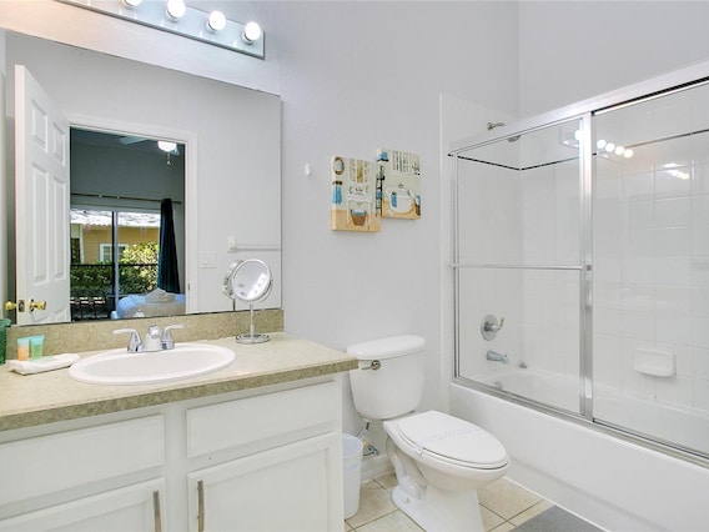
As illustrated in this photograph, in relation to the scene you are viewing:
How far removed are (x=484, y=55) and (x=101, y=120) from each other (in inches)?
92.1

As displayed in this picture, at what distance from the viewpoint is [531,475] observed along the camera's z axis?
2026mm

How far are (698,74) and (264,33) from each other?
67.4 inches

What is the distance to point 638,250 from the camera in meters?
2.33

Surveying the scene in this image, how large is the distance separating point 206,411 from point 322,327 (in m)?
0.93

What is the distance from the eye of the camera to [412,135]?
7.50 ft

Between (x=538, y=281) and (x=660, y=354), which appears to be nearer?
(x=660, y=354)

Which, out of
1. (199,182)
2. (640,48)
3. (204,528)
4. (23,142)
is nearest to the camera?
(204,528)

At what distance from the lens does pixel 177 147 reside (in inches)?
61.5

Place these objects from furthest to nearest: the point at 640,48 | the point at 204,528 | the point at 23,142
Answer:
the point at 640,48, the point at 23,142, the point at 204,528

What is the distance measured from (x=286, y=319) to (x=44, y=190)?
1025mm

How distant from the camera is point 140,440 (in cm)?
96

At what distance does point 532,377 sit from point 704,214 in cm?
127

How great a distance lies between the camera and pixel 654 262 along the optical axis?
7.44 feet

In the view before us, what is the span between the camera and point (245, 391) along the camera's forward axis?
1.12 metres

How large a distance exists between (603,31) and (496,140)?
0.99 meters

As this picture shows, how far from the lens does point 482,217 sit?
264 cm

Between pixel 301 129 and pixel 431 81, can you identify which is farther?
pixel 431 81

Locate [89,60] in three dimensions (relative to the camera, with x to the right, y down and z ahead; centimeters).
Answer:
(-94, -73, 138)

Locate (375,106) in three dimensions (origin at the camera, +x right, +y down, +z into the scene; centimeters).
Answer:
(11, -84, 213)

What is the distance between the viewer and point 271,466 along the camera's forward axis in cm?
116

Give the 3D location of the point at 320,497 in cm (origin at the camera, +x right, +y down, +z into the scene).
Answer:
(-11, 73, 126)
